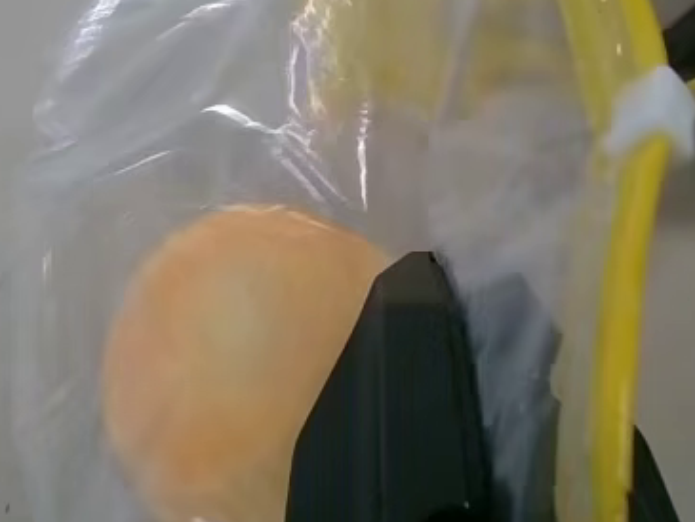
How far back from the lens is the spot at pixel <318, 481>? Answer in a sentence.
From the viewpoint of this photo, the spot at pixel <318, 481> is 2.6in away.
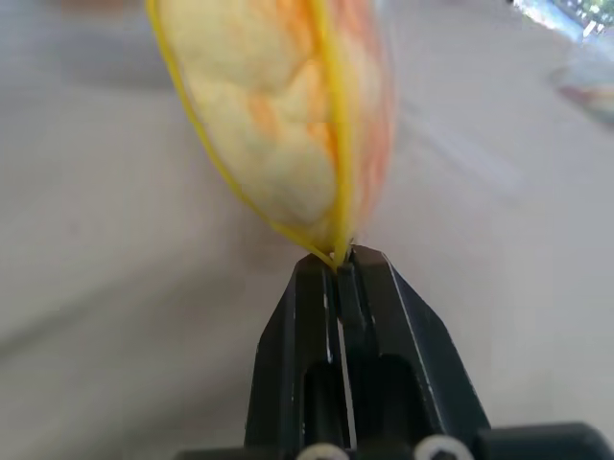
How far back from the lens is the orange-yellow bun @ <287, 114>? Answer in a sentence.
From the viewpoint of this photo, the orange-yellow bun @ <287, 114> is 2.7in away.
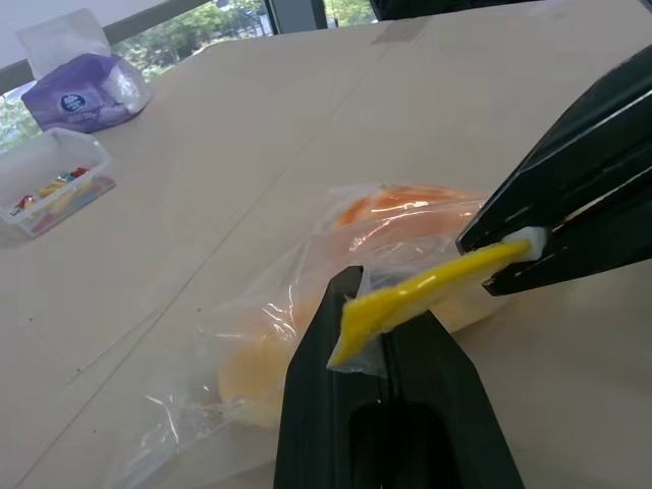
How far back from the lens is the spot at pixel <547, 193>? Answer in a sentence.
From the viewpoint of this photo, the spot at pixel <547, 193> is 3.0in away.
